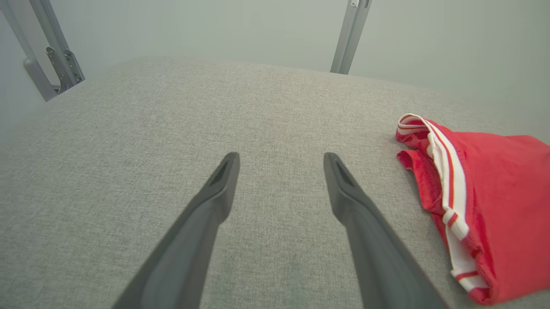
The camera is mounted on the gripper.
Operator: Identify the one closer to the camera: the point at (50,72) or the point at (245,230).
Robot: the point at (245,230)
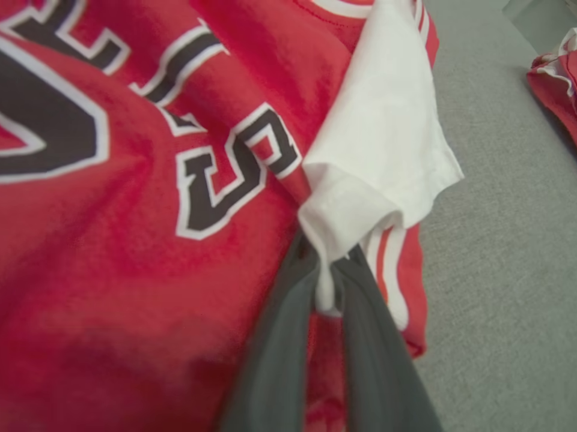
Operator: Identify the one closer to the camera: the point at (293,227) or the point at (509,249).
Robot: the point at (293,227)
